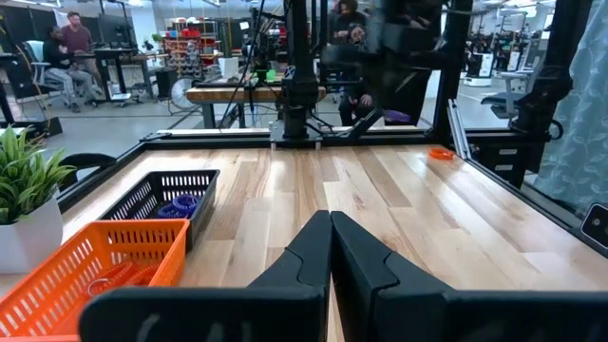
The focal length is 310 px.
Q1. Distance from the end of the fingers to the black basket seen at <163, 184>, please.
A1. roughly 17.5 inches

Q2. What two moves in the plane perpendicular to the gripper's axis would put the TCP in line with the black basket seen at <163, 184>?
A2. 9.4 inches left; 5.0 inches down

